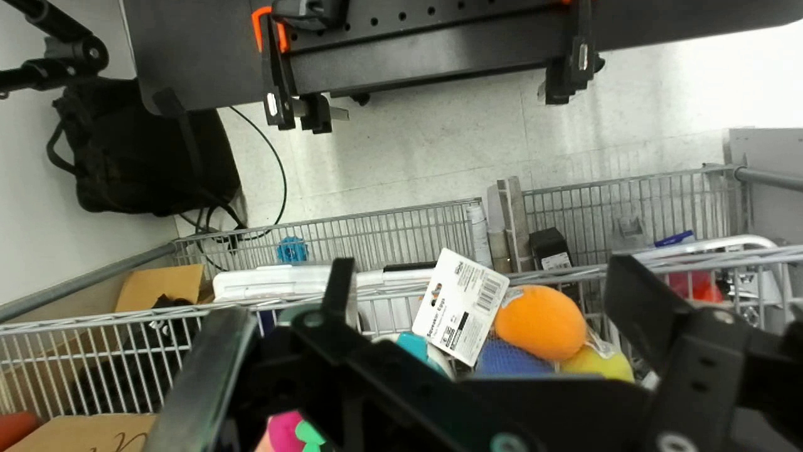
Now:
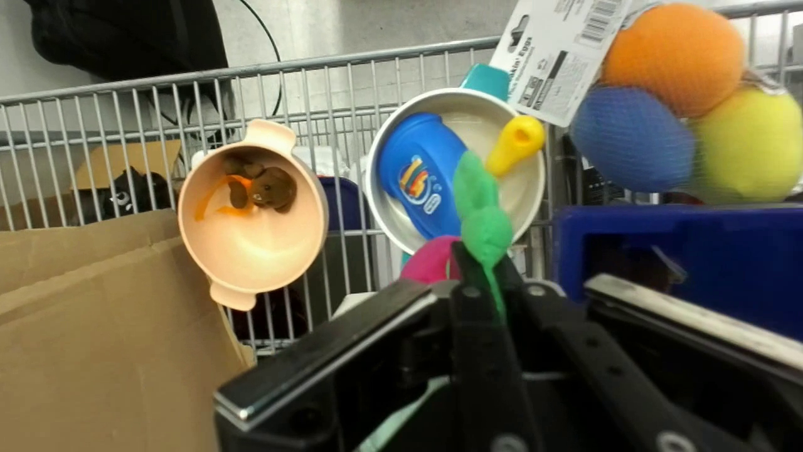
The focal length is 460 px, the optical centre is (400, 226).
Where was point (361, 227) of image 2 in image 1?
hidden
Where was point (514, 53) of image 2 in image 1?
[434, 307]
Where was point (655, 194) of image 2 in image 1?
hidden
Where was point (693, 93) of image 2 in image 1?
[550, 355]
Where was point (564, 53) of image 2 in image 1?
[467, 313]
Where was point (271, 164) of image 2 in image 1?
hidden
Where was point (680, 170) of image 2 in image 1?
hidden
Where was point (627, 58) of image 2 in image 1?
[505, 328]
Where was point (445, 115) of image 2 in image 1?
hidden
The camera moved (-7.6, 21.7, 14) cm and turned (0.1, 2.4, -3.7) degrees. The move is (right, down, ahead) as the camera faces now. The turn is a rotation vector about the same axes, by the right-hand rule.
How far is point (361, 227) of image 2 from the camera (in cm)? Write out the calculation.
Match in image 1: hidden, so can't triangulate
Depth ≈ 41.0 cm
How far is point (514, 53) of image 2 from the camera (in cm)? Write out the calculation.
Match in image 1: (434, 307)
Lens distortion: small
Without the rotation = (434, 307) rotated by (-0.1, -2.4, 3.7) degrees = (409, 309)
Shift in y = 309 − 53 = 256 px
Pixels from centre = 309 − 226 = 83 px
Depth = (focal length × move down − pixels from centre × move ahead) / shift = (460 × 21.7 − 83 × 14) / 256 = (9982 − 1162) / 256 = 8820 / 256 = 34.5 cm
